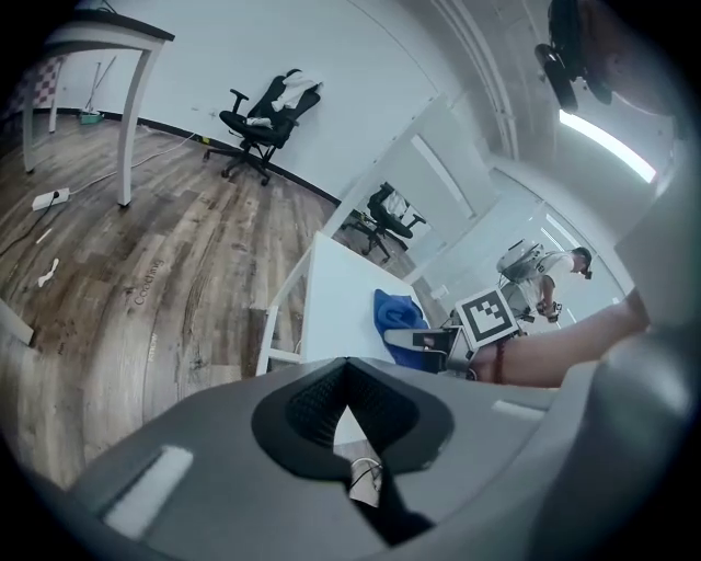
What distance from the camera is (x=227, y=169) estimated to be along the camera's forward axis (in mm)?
999

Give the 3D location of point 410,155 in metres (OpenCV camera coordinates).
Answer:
(0.140, -0.263, 0.297)

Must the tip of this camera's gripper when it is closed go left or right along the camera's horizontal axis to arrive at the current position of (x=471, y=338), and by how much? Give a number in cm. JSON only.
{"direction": "right", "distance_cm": 14.6}

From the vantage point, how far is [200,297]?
488 millimetres

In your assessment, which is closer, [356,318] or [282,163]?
[356,318]

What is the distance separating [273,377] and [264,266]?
2.620 ft

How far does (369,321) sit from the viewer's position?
300mm

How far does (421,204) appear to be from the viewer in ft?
1.230

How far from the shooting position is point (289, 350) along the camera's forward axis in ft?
1.944

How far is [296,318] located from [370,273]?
17.30 inches

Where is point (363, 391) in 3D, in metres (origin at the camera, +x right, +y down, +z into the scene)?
(0.010, 0.067, 0.086)

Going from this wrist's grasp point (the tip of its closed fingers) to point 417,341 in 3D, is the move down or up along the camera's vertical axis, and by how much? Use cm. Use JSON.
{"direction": "down", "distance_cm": 4.4}

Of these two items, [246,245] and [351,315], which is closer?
[351,315]

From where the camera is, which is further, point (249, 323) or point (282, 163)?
point (282, 163)

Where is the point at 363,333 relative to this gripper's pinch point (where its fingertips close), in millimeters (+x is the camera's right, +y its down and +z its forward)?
(22, 42, 159)

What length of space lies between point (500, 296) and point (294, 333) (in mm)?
670

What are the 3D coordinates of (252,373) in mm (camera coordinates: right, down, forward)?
(-302, 314, 455)

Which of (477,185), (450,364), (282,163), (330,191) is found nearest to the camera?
(450,364)

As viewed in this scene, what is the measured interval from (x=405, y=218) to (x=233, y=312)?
2805mm

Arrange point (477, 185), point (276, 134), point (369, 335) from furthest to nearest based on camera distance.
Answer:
point (276, 134) > point (477, 185) > point (369, 335)

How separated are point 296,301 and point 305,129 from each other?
1884 mm

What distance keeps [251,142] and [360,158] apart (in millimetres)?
1323

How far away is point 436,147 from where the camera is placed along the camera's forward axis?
28.7cm

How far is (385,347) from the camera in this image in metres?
0.280

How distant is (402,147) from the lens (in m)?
0.283

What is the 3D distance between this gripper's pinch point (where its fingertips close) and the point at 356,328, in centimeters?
16.1

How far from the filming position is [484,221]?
2.161 metres
